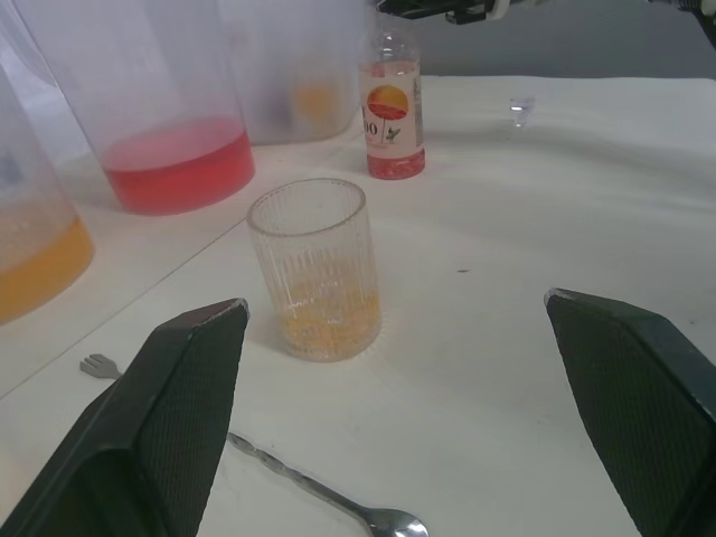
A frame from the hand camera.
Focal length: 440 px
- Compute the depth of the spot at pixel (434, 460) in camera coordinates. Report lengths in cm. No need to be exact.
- 23 centimetres
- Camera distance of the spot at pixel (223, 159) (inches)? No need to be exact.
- 19 inches
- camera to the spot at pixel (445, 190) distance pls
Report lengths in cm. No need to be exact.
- 44 centimetres
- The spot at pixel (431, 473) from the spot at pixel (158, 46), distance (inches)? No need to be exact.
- 16 inches
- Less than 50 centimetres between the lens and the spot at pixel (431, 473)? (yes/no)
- yes
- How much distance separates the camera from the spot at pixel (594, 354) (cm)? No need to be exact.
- 8 centimetres
